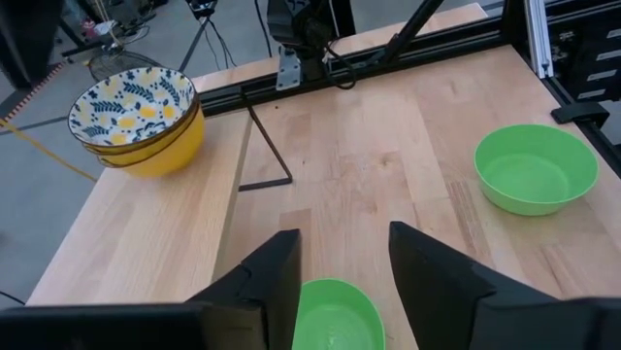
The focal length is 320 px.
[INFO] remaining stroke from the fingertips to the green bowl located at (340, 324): 17.1 cm
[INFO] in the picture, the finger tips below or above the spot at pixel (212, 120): Below
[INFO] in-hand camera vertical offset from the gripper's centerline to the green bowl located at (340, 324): Down: 21.1 cm
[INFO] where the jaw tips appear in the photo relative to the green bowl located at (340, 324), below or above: Above
